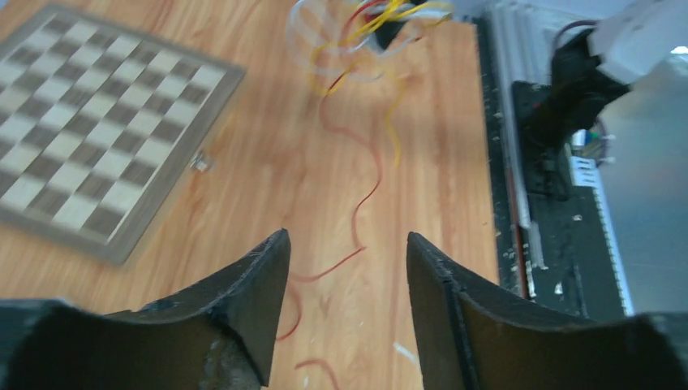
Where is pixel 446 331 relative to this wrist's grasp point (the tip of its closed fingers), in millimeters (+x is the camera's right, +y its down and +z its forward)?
(24, 14, -68)

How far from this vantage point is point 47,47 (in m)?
0.458

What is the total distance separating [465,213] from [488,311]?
1.320 feet

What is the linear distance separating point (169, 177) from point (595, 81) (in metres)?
0.488

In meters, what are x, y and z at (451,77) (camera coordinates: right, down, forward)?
(0.164, -0.195, 0.566)

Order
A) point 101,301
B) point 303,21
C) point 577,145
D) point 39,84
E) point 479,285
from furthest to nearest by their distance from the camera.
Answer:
point 303,21, point 577,145, point 39,84, point 101,301, point 479,285

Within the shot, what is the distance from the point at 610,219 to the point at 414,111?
12.15 inches

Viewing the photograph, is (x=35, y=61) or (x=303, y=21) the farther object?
(x=303, y=21)

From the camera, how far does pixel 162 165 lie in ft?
1.329

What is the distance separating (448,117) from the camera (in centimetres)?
52.6

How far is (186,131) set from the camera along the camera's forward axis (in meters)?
0.430

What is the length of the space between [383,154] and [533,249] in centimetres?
22.7

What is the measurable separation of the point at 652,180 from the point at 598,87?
24.0 centimetres

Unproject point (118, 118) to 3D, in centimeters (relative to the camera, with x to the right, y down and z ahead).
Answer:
(-28.2, -9.7, 42.4)

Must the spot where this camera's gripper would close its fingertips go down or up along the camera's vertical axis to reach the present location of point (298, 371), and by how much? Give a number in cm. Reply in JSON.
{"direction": "down", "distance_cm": 15.6}

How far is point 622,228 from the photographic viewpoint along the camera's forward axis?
0.471 metres

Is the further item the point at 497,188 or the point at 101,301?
the point at 497,188

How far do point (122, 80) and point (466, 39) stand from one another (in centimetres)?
54.0

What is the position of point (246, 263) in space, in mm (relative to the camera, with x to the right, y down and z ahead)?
(-31, 19, 103)

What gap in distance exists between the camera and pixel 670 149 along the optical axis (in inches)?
21.68

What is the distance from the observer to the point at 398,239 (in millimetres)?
427

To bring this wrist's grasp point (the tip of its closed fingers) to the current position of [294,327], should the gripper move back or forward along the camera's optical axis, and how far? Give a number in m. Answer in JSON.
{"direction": "forward", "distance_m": 0.218}

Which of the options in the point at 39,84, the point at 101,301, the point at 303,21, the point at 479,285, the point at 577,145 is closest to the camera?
the point at 479,285

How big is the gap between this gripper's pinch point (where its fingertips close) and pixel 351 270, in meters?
0.261

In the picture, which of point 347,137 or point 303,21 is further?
point 303,21

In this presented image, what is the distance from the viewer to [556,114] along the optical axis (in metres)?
0.439

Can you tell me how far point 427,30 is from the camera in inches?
24.06
